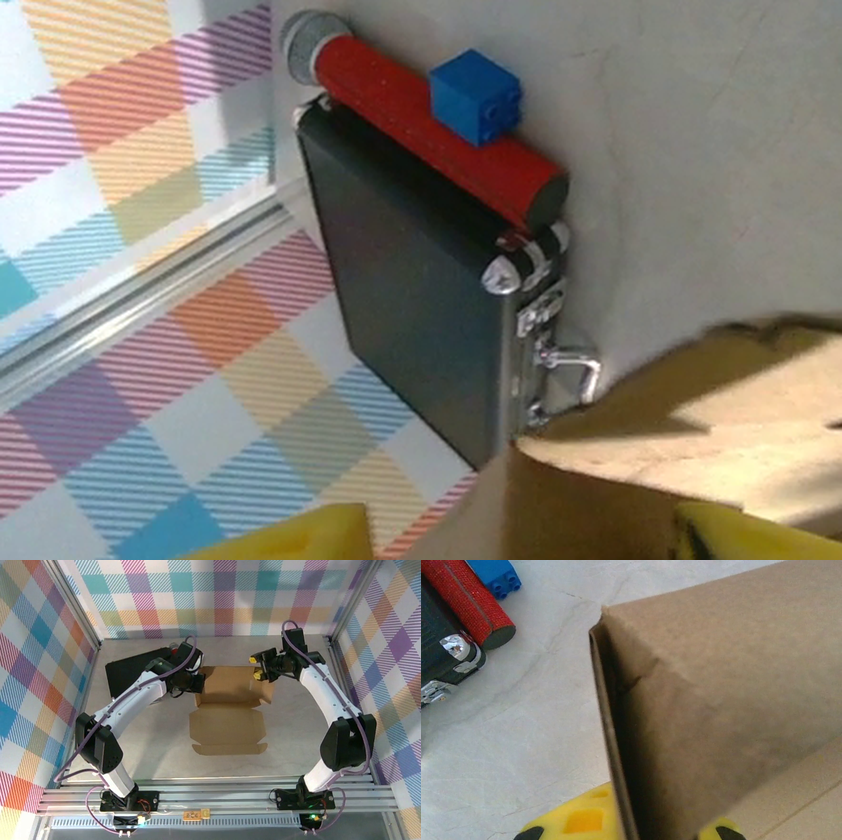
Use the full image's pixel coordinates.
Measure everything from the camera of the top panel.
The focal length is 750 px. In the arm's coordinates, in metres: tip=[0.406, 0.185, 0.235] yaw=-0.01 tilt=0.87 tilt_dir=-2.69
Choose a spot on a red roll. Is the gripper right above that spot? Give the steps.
Red roll: at (414, 114)
Going straight down, the gripper lands at: (521, 541)
Gap right in the picture ~ -0.282 m
Gap up in the picture ~ -0.168 m, after correcting for the viewing angle (in raw pixels, the point is above the landing spot)
Picture right, in the arm's axes = (cos(yaw), sin(yaw)) = (cos(-0.01), sin(-0.01)) = (1.000, -0.010)
Picture up, in the arm's axes = (-sin(yaw), cos(yaw)) = (0.010, 1.000)
Move = gap right * picture right + gap up * picture up = -0.282 * (1.000, -0.010) + (-0.168) * (0.010, 1.000) = (-0.284, -0.165) m
Goal = tip + move = (0.406, 0.185) + (-0.284, -0.165) = (0.122, 0.020) m
Distance to move = sqrt((-0.284)**2 + (-0.165)**2) = 0.328 m
Lined up (within 0.02 m)? 0.328 >= 0.02, so no
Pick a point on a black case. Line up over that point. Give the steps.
Black case: at (414, 296)
Going straight down, the gripper lands at: (521, 541)
Gap right in the picture ~ -0.268 m
Gap up in the picture ~ -0.296 m, after correcting for the viewing angle (in raw pixels, the point is above the landing spot)
Picture right, in the arm's axes = (cos(yaw), sin(yaw)) = (cos(-0.01), sin(-0.01)) = (1.000, -0.010)
Picture up, in the arm's axes = (-sin(yaw), cos(yaw)) = (0.010, 1.000)
Move = gap right * picture right + gap up * picture up = -0.268 * (1.000, -0.010) + (-0.296) * (0.010, 1.000) = (-0.271, -0.293) m
Goal = tip + move = (0.406, 0.185) + (-0.271, -0.293) = (0.135, -0.108) m
Distance to move = sqrt((-0.271)**2 + (-0.293)**2) = 0.399 m
Lined up to begin with (within 0.02 m)? 0.399 >= 0.02, so no
